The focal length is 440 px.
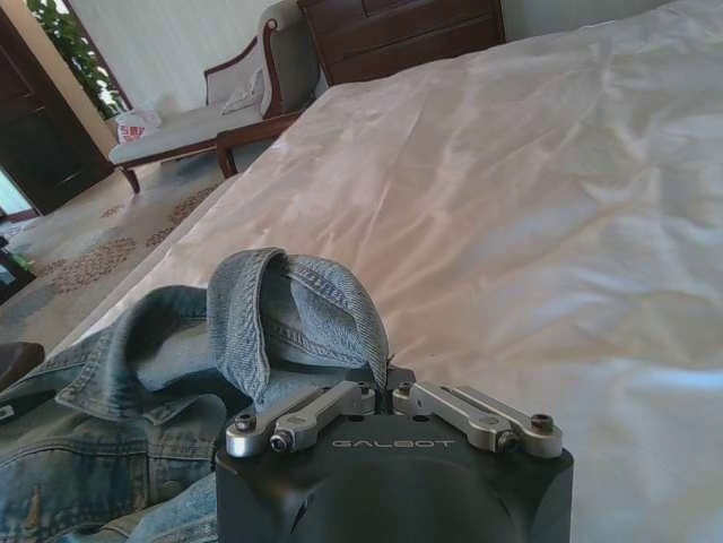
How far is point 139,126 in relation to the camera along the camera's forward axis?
347.5 centimetres

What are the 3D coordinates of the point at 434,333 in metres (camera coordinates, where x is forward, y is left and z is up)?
(0.483, -0.086, -0.065)

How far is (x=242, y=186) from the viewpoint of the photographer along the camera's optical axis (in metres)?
1.03

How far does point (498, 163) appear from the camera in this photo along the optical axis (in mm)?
706

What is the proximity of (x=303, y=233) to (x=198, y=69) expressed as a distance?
3546 mm

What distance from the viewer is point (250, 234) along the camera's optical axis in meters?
0.80

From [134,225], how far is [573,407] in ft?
10.62

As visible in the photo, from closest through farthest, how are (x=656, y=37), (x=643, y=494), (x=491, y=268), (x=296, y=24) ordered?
(x=643, y=494), (x=491, y=268), (x=656, y=37), (x=296, y=24)

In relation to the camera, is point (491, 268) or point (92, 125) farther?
point (92, 125)

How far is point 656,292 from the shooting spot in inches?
17.04

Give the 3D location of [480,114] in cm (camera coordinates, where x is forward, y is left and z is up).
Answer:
(92.4, -26.2, 33.3)

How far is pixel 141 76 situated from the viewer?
12.495 ft

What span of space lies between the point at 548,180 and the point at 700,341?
1.031 ft

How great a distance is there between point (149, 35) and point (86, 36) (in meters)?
0.63

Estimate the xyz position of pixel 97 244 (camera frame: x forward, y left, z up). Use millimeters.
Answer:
(3002, 1764, 197)

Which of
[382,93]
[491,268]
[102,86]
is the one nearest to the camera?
[491,268]

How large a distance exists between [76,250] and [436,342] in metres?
3.31

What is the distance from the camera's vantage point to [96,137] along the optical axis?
4.57 metres

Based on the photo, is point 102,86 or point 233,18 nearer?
point 233,18

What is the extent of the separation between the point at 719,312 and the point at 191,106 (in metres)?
4.18

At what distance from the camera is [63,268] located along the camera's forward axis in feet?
9.38

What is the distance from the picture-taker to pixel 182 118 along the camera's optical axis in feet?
11.73
